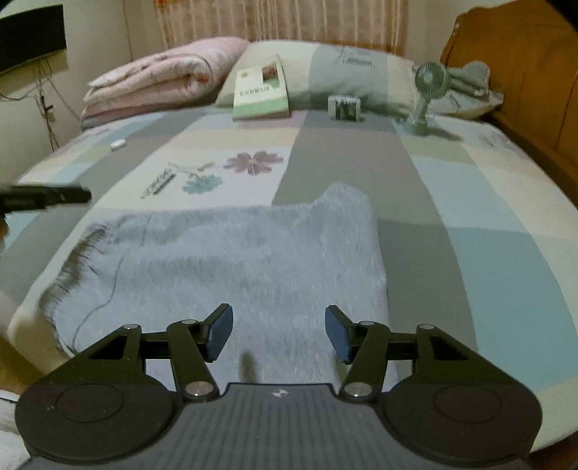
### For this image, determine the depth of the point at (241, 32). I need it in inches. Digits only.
70.3

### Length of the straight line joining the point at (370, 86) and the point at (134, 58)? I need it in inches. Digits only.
96.1

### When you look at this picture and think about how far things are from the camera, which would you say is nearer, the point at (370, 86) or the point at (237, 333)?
point at (237, 333)

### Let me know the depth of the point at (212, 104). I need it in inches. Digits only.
36.1

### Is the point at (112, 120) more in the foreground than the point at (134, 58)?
yes

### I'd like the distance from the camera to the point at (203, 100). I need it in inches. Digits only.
36.3

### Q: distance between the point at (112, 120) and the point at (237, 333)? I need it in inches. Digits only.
53.6

